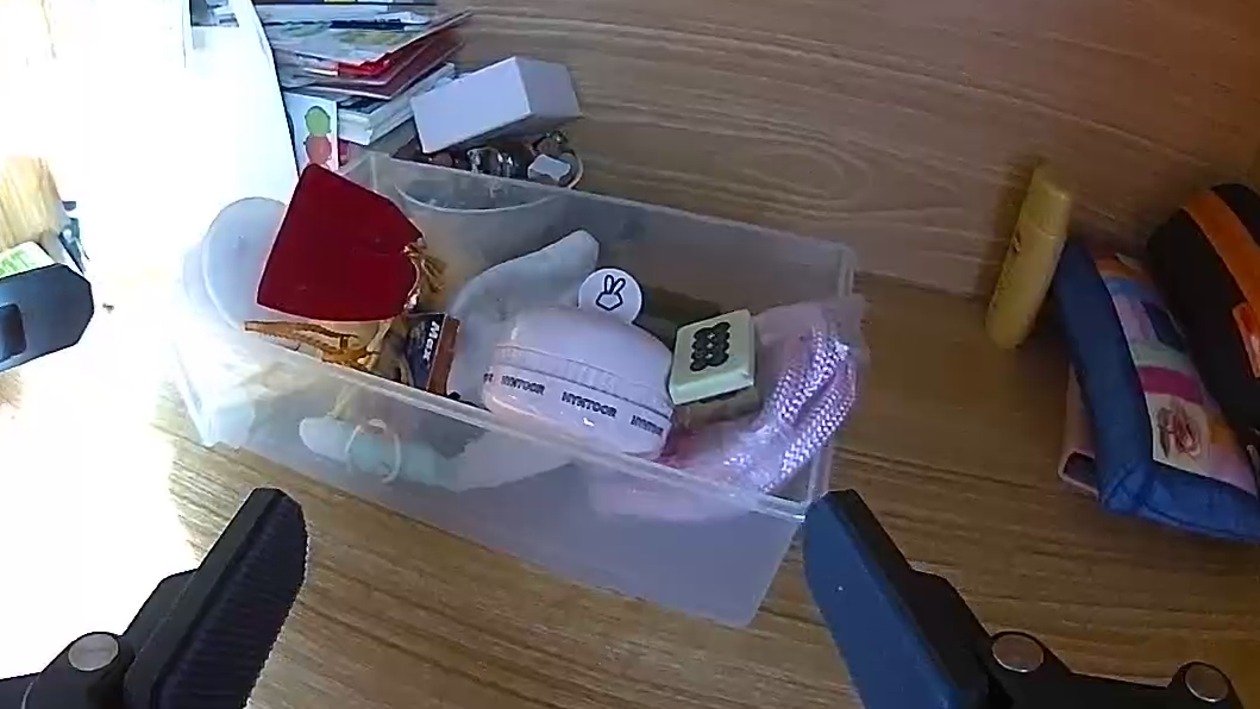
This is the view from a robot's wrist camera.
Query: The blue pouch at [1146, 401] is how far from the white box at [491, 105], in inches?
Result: About 13.9 inches, straight-line.
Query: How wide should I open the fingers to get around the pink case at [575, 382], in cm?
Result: It's about 3.7 centimeters across.
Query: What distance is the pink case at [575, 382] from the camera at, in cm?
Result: I'd estimate 20.7 centimeters.
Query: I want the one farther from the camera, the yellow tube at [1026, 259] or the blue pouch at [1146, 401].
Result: My answer is the yellow tube.
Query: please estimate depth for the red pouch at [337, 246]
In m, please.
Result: Roughly 0.280 meters from the viewpoint.
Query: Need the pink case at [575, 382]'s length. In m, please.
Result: Roughly 0.056 meters.
